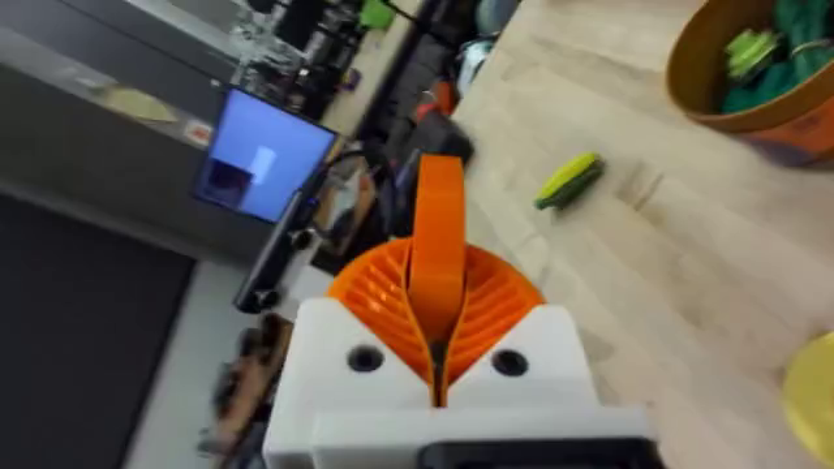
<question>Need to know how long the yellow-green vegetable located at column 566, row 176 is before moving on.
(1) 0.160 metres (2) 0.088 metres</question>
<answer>(2)</answer>
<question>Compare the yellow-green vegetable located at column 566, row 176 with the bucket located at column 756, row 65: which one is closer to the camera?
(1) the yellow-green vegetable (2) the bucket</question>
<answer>(2)</answer>
